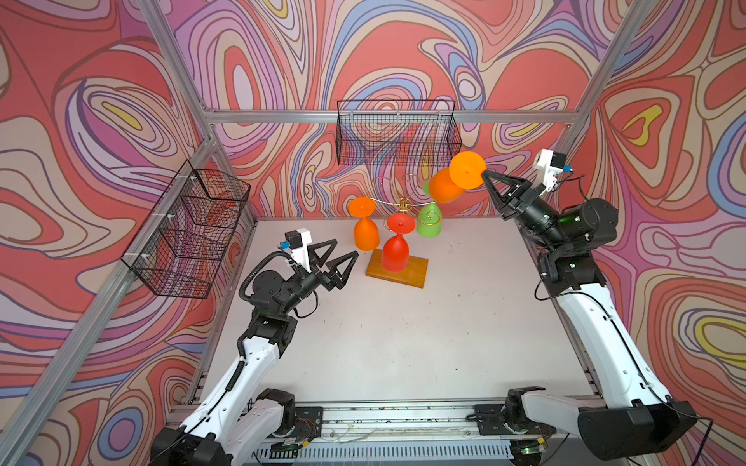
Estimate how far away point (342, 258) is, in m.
0.616
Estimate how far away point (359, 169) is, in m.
1.112
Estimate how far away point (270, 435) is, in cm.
71.7
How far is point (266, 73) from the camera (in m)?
0.852
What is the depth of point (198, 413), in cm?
42.2
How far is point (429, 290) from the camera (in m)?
1.017
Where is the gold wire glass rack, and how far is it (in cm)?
(410, 182), 116.0 cm
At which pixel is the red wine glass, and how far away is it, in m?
(395, 249), 0.799 m
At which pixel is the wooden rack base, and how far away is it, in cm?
(415, 273), 104.3 cm
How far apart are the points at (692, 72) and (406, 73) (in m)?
0.660
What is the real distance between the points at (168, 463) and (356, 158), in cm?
94.8
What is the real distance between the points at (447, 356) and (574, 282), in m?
0.501
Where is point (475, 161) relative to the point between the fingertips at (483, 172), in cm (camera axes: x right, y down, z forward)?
-1.7, -2.0, -0.2
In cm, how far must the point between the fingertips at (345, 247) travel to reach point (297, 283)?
13.9
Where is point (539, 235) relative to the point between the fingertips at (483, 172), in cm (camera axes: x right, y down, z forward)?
9.3, 12.6, -3.1
